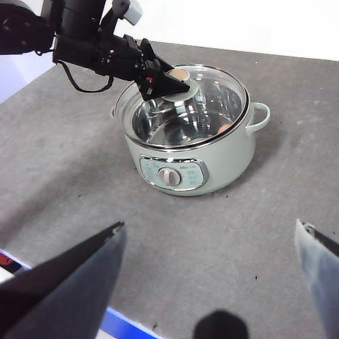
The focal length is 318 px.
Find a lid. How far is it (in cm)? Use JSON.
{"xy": [204, 98], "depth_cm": 65.0}
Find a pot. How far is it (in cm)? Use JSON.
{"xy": [197, 165], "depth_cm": 52.0}
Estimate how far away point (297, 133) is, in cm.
69.3
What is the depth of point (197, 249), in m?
0.531
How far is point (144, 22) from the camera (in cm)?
107.8
